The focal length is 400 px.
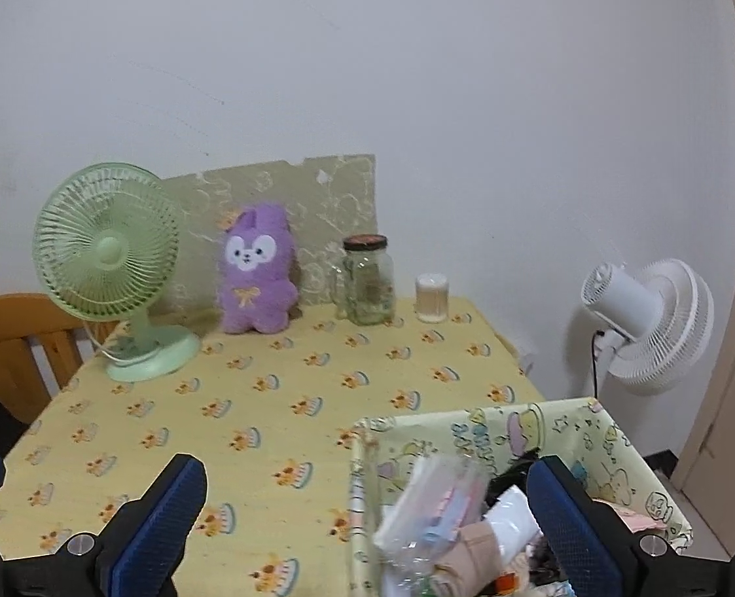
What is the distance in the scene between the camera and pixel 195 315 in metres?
0.75

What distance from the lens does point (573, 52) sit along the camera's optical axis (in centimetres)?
64.2

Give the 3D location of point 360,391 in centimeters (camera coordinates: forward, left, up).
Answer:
(48.9, 0.8, -11.5)

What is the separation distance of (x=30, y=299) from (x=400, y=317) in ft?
2.68

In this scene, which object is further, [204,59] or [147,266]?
[204,59]

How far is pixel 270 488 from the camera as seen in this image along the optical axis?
340 millimetres

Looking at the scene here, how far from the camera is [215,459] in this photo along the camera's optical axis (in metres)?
0.38

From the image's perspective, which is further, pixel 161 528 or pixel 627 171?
pixel 627 171

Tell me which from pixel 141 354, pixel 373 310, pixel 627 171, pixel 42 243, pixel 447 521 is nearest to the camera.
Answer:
pixel 447 521

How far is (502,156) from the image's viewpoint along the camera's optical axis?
71.4 centimetres

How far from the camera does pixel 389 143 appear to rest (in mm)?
695

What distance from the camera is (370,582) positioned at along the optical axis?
0.16m

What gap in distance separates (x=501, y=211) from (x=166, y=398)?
670 mm

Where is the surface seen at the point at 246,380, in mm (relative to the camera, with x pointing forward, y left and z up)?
(526, 166, -110)

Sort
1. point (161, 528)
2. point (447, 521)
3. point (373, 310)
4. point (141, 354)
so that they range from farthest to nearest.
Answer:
point (373, 310), point (141, 354), point (447, 521), point (161, 528)

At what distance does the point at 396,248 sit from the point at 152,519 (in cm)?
71.2

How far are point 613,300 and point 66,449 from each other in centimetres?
88.5

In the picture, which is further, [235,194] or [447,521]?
[235,194]

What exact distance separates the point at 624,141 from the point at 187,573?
102.2 cm

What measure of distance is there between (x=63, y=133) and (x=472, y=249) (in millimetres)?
878

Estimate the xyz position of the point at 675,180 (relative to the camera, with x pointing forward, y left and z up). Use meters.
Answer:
(0.740, -0.741, 0.314)

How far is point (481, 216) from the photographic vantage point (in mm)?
752

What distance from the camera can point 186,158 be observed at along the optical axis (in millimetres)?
665
